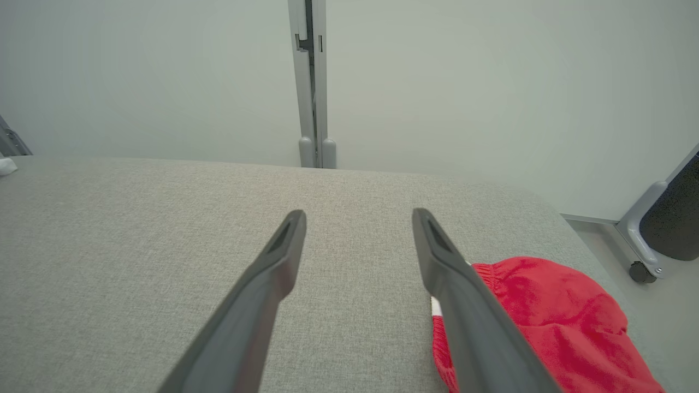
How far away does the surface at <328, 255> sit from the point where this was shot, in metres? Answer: 0.305 metres
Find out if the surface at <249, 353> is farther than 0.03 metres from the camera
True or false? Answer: true
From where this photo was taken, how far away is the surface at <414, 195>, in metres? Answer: 0.406 metres
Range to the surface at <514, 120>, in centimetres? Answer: 69.7 centimetres
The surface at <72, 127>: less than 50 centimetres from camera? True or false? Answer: false
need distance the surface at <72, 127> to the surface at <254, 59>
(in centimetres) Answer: 66.2 centimetres
